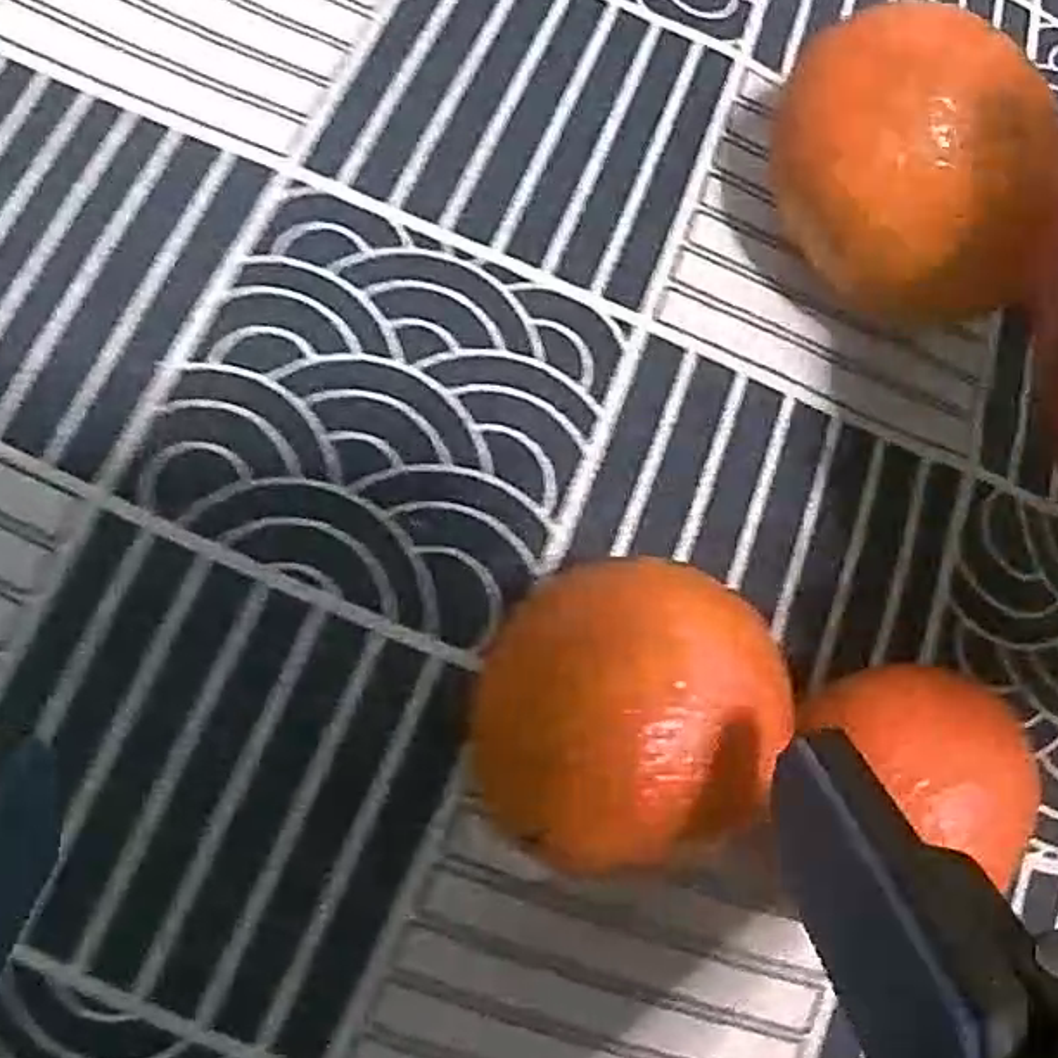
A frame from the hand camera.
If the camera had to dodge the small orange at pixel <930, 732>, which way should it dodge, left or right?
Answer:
Left.
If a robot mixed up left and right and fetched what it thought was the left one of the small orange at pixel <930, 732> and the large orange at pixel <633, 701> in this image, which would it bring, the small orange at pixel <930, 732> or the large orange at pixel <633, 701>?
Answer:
The small orange.
